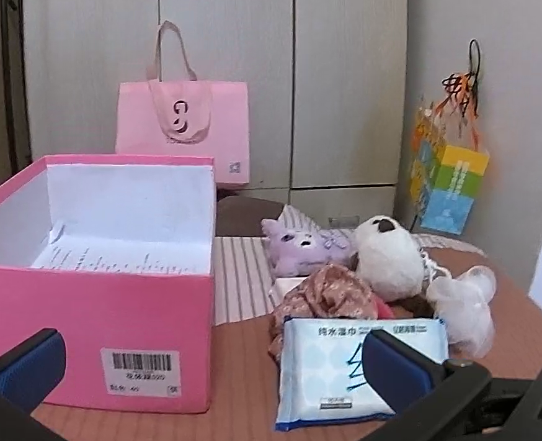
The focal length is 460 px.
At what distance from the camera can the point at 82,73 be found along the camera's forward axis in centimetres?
104.0

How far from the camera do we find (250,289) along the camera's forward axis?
18.15 inches

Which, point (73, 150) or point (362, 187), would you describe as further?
point (362, 187)

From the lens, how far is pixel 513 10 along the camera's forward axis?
2.564 ft

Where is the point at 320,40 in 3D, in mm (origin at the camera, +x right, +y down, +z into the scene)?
(142, -474, 1164)

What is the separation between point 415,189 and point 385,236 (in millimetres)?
680

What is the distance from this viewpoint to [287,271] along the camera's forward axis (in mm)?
456

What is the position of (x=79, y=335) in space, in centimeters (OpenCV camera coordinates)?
(-11.4, 7.0, 25.6)

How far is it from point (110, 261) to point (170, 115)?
0.635 m

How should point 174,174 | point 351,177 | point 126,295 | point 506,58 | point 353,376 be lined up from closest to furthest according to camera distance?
point 126,295 < point 353,376 < point 174,174 < point 506,58 < point 351,177

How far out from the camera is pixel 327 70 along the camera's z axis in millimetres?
1196

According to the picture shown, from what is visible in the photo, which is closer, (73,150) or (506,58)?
(506,58)

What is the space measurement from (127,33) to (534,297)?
1.082m

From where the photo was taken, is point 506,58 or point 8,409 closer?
point 8,409

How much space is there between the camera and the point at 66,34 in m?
0.995

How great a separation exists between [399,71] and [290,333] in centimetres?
113.6

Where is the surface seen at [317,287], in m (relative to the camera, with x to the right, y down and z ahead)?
(0.037, 0.053, 0.364)

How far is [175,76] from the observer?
1.100m

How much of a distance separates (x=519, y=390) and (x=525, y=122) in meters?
0.869

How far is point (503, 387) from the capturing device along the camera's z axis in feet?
0.271

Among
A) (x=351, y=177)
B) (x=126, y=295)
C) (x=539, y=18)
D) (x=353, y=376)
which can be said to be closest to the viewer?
(x=126, y=295)

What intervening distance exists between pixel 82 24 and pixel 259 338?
3.137 ft

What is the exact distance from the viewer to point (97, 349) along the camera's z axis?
0.854 ft
